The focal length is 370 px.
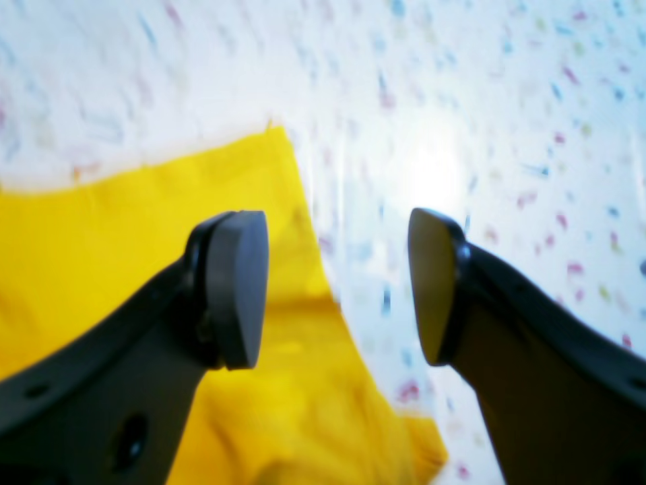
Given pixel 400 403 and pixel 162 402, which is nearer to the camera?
pixel 162 402

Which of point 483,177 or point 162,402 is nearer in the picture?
point 162,402

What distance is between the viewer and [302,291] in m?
0.244

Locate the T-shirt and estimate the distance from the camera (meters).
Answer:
[103,255], 0.235 meters

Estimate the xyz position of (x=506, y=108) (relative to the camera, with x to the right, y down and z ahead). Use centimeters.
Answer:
(14.6, -10.6, 28.7)

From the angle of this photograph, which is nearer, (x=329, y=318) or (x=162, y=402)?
(x=162, y=402)

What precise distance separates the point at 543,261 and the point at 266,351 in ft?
0.683

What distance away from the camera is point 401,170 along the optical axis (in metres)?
0.267

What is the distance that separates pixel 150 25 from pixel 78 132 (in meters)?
0.091

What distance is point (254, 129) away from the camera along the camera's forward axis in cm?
25.9

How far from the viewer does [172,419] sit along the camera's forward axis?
8.0cm

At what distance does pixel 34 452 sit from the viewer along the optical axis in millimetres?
48

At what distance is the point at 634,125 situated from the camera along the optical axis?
29.6 cm

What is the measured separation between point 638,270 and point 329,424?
0.843ft

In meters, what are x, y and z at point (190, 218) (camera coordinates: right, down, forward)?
(-0.086, -0.016, 0.244)

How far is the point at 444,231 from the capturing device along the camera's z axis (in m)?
0.089

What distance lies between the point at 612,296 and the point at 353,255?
197 mm

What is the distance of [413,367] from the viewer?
244 mm
